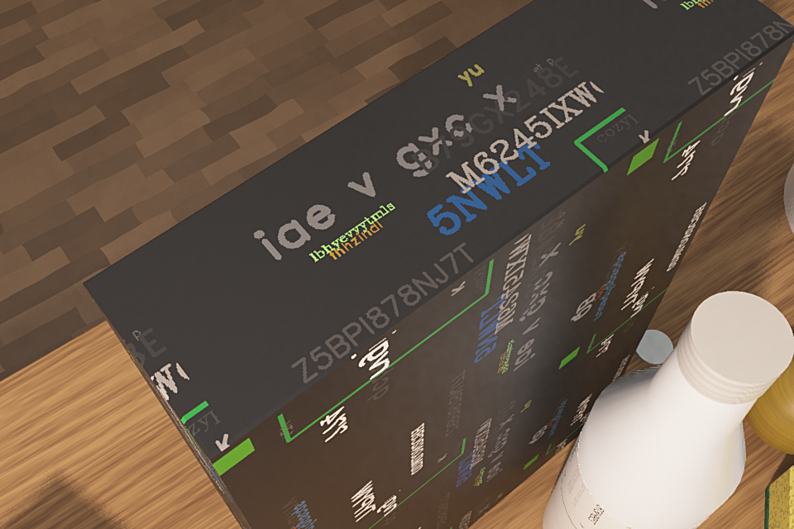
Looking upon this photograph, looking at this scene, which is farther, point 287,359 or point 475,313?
point 475,313

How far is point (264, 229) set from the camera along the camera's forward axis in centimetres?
21.6

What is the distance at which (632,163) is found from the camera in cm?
23.2

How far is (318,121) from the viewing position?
1371mm

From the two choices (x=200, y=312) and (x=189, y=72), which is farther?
(x=189, y=72)

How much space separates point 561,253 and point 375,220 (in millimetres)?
58

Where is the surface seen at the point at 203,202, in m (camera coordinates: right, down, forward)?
(-0.276, -0.089, 1.301)

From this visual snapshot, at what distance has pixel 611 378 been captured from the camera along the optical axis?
43.7 centimetres

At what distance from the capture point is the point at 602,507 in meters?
0.36

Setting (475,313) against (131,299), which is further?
(475,313)

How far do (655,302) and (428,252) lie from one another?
0.19 metres

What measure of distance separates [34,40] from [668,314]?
1.25 meters

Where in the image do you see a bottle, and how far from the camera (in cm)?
(675, 425), 30.2 cm

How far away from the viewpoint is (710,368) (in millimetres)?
265

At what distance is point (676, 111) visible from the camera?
232 millimetres

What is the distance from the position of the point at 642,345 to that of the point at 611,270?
0.24 metres

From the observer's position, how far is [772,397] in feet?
1.50

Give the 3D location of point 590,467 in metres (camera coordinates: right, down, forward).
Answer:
(0.075, 0.078, 0.351)
